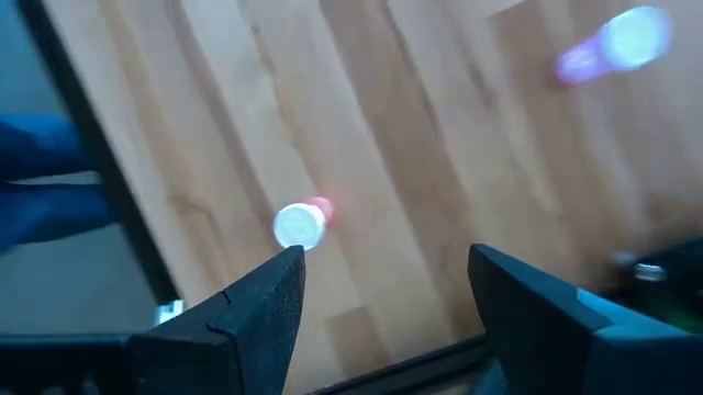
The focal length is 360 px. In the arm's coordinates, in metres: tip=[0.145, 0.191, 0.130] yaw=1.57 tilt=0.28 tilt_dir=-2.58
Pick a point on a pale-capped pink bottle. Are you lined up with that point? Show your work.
Pale-capped pink bottle: at (299, 224)
Spot straight below the gripper: (405, 200)
Offset right in the picture ≈ -0.056 m
Offset up in the picture ≈ -0.006 m
Picture right, in the arm's axes = (cos(yaw), sin(yaw)) = (cos(1.57), sin(1.57)) = (0.001, 1.000)
Picture up, in the arm's axes = (-sin(yaw), cos(yaw)) = (-1.000, 0.001)
Move = offset right · picture right + offset up · picture up = -0.056 · (0.001, 1.000) + (-0.006) · (-1.000, 0.001) = (0.006, -0.056) m
Target = tip + move = (0.145, 0.191) + (0.006, -0.056) = (0.151, 0.135) m
Length of the move = √(0.006² + (-0.056)²) = 0.056 m
Lined up (within 0.02 m)? 0.056 ≥ 0.02, so no
